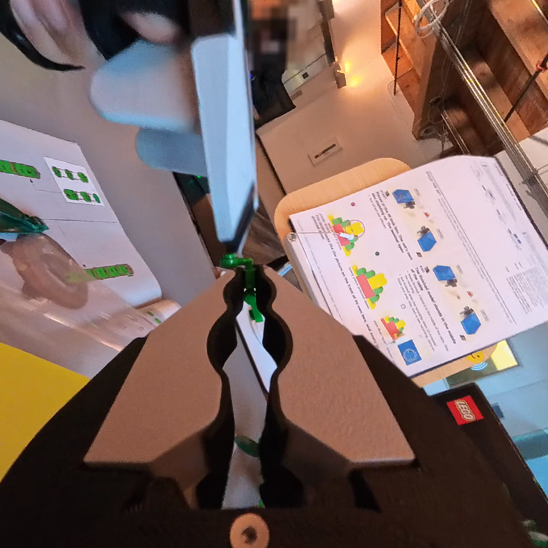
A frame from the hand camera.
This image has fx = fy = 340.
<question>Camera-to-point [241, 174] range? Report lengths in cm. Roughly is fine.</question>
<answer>13cm</answer>
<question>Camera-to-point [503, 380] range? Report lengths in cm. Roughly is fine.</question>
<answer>405cm</answer>
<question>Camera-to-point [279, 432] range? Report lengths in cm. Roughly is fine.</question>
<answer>7cm</answer>
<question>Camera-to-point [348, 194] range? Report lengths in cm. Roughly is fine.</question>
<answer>55cm</answer>
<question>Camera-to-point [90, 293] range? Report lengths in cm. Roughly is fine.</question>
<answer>28cm</answer>
